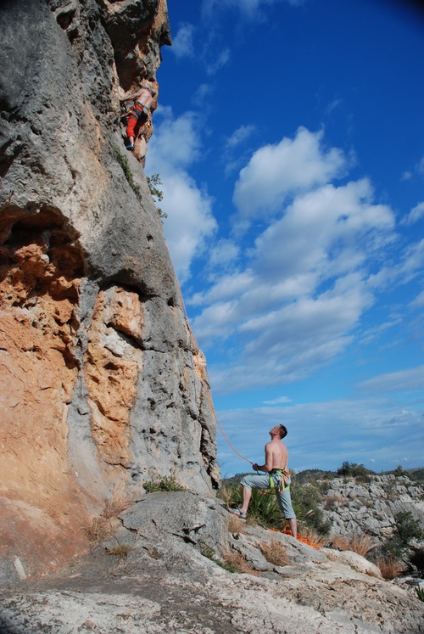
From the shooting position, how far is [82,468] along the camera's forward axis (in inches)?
292

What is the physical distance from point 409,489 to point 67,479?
103 ft

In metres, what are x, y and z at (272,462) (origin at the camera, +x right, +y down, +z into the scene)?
(1.12, 2.67, 8.80)

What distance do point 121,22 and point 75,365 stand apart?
303 inches

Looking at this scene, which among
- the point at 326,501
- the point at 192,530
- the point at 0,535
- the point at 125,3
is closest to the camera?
the point at 0,535

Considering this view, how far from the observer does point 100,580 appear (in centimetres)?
528

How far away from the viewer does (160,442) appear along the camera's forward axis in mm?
9578

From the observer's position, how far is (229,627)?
4391 mm

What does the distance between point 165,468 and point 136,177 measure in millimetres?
6200

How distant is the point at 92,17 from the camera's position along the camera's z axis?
29.8 ft

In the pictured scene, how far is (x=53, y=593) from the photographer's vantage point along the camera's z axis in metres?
4.49

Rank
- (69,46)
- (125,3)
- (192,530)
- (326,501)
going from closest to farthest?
1. (192,530)
2. (69,46)
3. (125,3)
4. (326,501)

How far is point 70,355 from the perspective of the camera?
26.1 ft

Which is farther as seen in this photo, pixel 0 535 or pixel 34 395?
pixel 34 395

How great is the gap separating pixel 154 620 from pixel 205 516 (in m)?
2.61

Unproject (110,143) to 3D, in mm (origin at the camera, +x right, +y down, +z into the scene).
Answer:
(-1945, -3321, 9172)

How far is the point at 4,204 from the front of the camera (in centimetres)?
643

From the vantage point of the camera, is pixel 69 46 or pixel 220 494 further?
pixel 220 494

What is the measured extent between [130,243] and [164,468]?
442 cm

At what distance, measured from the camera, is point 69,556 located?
5816mm

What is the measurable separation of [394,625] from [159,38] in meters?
14.3

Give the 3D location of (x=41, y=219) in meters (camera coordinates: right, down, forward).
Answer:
(-2.60, -1.49, 7.30)

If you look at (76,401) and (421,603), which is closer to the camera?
(421,603)
